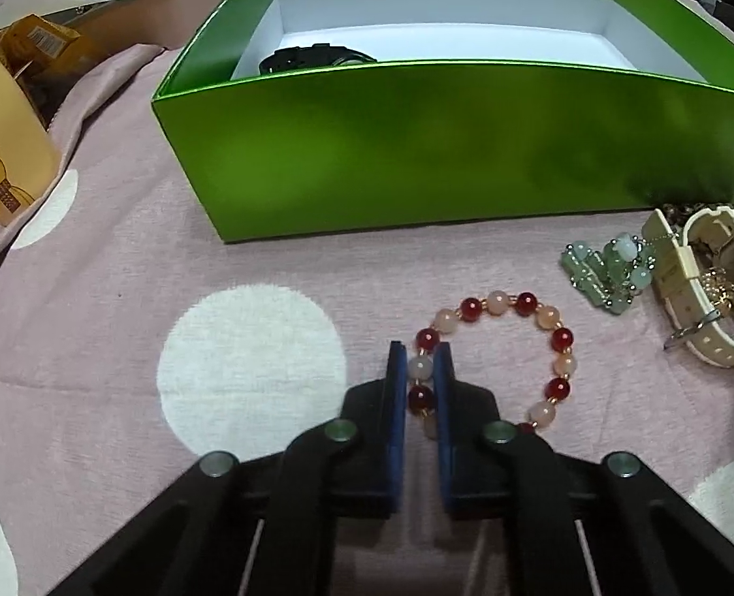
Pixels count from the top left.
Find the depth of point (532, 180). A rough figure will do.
5 inches
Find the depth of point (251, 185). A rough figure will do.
5 inches
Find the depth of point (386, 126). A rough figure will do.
4 inches
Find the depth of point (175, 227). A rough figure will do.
7 inches
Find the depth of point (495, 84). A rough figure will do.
4 inches
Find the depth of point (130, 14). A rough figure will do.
9 inches
